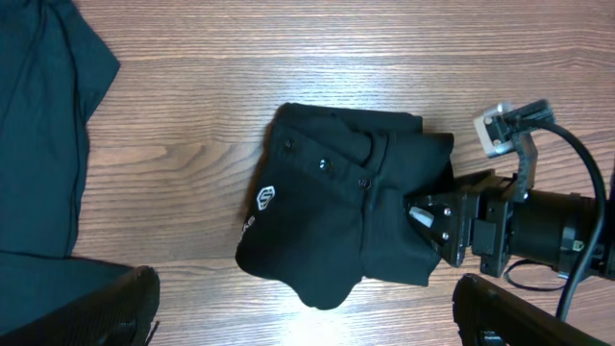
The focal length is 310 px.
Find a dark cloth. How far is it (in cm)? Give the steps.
Position in the image: (351, 159)
Edges: (328, 308), (363, 110)
Apparent size = √((363 - 328)² + (308 - 110)²) = 201 px
Real size ≈ 20.2 cm
Distance = focal length · real size / apparent size = 310 · 20.2 / 201 = 31.2 cm
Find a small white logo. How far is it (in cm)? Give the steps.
Position in the image: (265, 196)
Edges: (257, 207), (271, 186)
Apparent size = √((271 - 257)² + (207 - 186)²) = 25 px
Real size ≈ 2.4 cm
Distance = focal length · real size / apparent size = 310 · 2.4 / 25 = 29.8 cm
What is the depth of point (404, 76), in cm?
35.2
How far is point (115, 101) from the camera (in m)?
0.311
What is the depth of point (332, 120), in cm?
30.3
